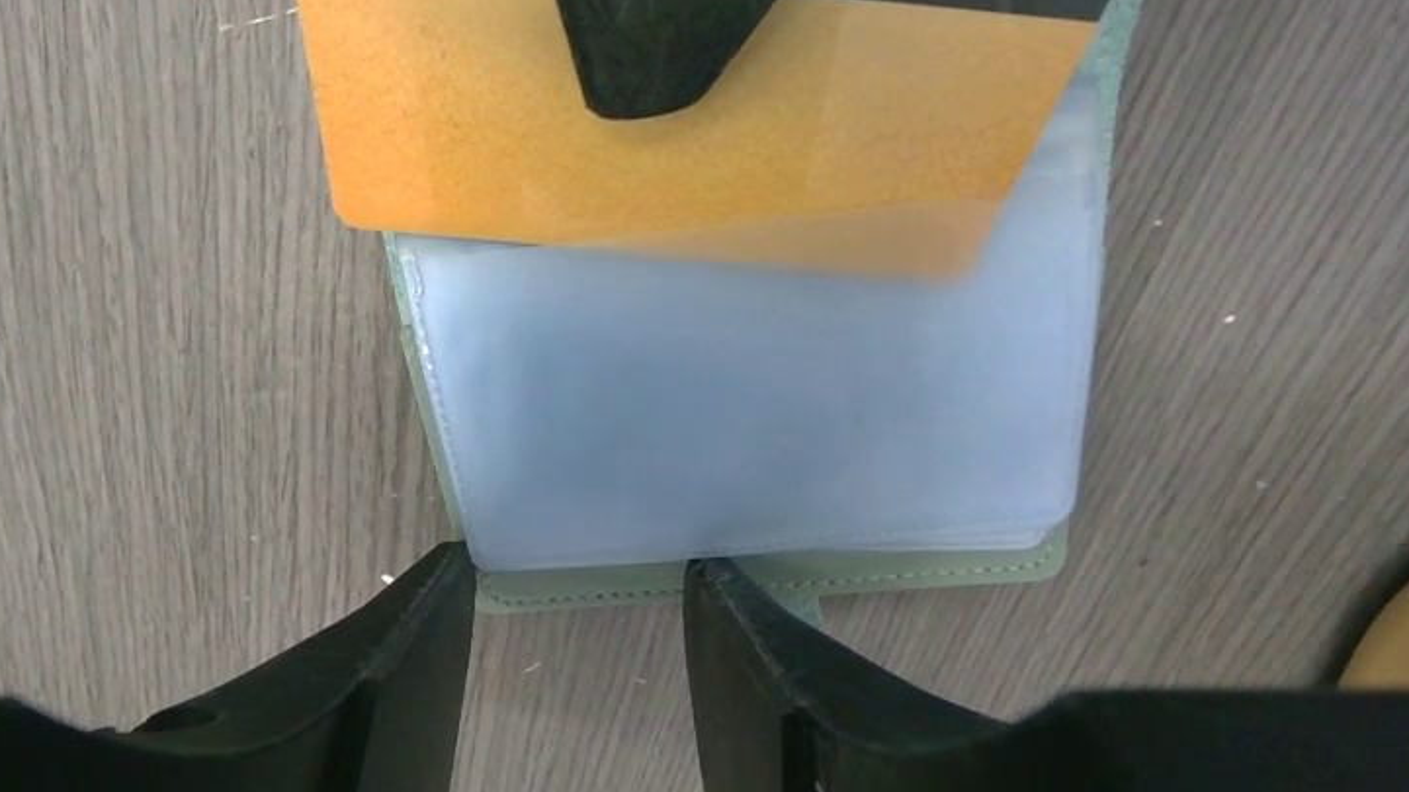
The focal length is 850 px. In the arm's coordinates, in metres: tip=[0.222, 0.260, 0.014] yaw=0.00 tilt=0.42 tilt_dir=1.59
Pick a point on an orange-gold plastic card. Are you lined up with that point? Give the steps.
Orange-gold plastic card: pixel (839, 165)
Spot straight below the gripper: (572, 562)
Error right in the picture ≈ 0.034 m
Error up in the picture ≈ 0.069 m
Picture right, in the arm's axes = (cos(yaw), sin(yaw)) = (cos(0.00), sin(0.00)) = (1.000, 0.000)
Picture up, in the arm's axes = (-sin(yaw), cos(yaw)) = (0.000, 1.000)
Move = error right × picture right + error up × picture up = 0.034 × (1.000, 0.000) + 0.069 × (0.000, 1.000) = (0.034, 0.069) m
Target = tip + move = (0.222, 0.260) + (0.034, 0.069) = (0.256, 0.329) m
Length of the move = √(0.034² + 0.069²) = 0.077 m
Lined up (within 0.02 m)? 0.077 ≥ 0.02, so no
